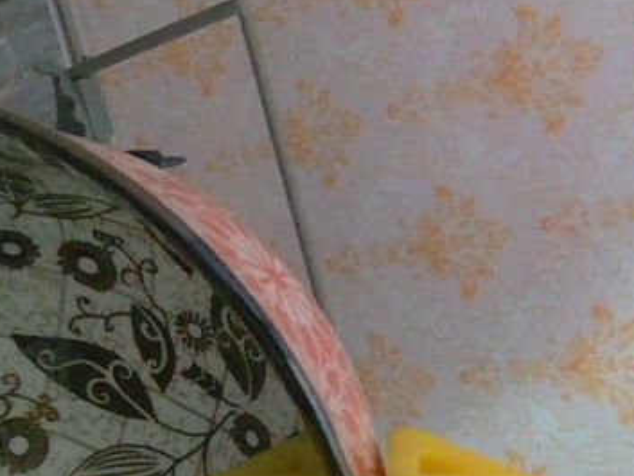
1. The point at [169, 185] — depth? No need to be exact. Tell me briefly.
Maybe 3 inches.
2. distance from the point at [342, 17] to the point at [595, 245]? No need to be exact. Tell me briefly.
Approximately 7 inches.
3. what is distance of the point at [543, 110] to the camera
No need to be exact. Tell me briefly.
About 12 inches from the camera.
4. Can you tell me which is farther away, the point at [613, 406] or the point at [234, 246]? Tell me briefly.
The point at [613, 406], by depth.
